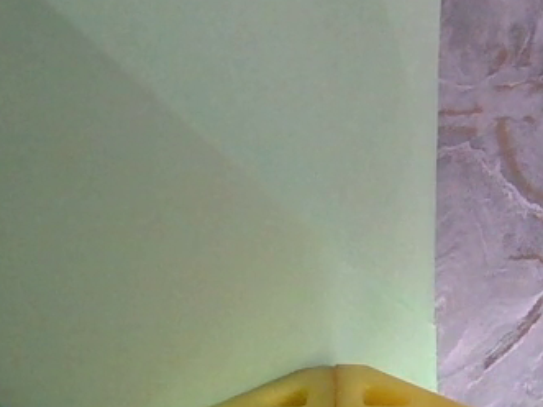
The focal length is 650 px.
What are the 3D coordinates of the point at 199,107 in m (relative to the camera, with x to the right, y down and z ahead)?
(-0.007, -0.010, 0.067)

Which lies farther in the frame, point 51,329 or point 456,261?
point 456,261

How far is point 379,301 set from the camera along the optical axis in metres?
0.097

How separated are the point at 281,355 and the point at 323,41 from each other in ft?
0.133

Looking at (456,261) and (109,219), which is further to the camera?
(456,261)

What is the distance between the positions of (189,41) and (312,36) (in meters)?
0.017

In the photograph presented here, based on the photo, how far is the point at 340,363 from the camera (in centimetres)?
9.4

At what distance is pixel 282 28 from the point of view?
0.233ft

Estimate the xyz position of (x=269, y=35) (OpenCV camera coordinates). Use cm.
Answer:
(0.0, -1.9, 7.0)

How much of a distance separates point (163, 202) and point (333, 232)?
2.7cm

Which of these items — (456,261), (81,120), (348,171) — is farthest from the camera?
(456,261)

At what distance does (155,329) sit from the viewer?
0.234 feet

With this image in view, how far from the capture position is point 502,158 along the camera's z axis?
0.364 ft

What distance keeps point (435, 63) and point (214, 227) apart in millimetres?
42

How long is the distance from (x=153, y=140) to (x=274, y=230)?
0.068 feet

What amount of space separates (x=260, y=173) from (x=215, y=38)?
17 mm

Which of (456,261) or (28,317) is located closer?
(28,317)

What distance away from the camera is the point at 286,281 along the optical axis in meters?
0.082

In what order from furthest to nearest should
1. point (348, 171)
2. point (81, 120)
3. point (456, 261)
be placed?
point (456, 261) > point (348, 171) > point (81, 120)

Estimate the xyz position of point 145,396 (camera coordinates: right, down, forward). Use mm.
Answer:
(-14, 21, 73)

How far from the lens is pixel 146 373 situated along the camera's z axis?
0.237 ft

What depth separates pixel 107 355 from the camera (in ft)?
0.224

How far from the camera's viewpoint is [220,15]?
6.6cm
